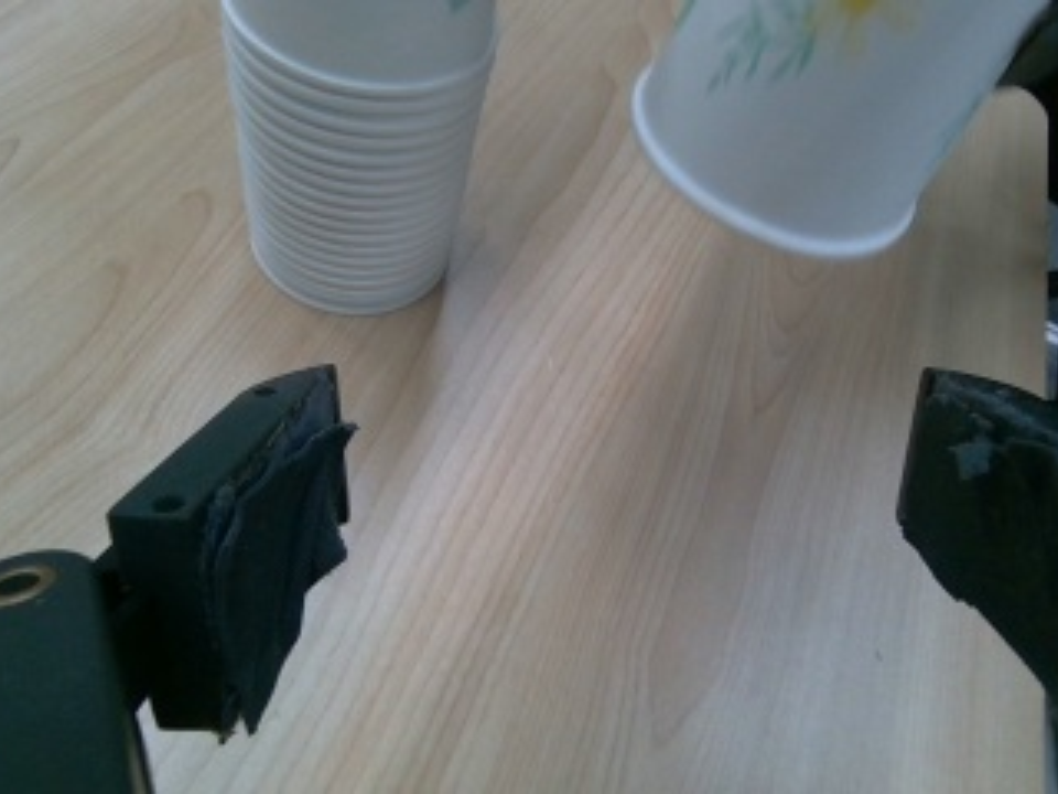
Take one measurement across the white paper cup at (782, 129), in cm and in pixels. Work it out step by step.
Real size: about 6.2 cm
Opposite edges: (636, 129), (963, 129)
Size in the image = 963 - 636 = 327 px
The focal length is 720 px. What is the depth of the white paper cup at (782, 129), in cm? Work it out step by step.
Depth = focal length * real size / size in the image = 720 * 6.2 / 327 = 13.7 cm
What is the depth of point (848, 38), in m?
0.12
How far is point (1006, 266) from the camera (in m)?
0.37
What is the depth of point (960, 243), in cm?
36.8
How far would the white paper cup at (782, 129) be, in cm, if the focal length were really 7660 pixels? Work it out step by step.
Depth = focal length * real size / size in the image = 7660 * 6.2 / 327 = 145.2 cm
